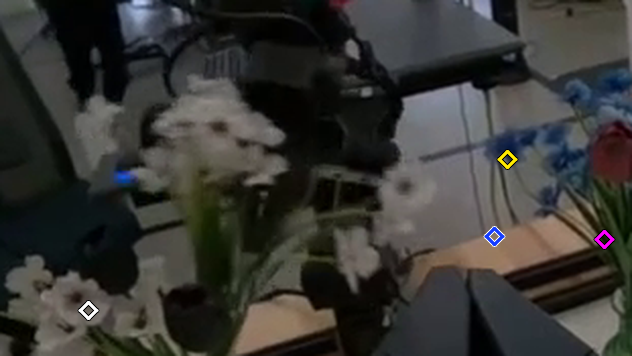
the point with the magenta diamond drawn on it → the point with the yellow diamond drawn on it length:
10.3 cm
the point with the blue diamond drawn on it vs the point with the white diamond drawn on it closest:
the point with the white diamond drawn on it
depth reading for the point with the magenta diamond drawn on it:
47.8 cm
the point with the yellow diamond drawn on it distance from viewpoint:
53.2 cm
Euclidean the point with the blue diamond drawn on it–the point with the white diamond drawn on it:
59.1 cm
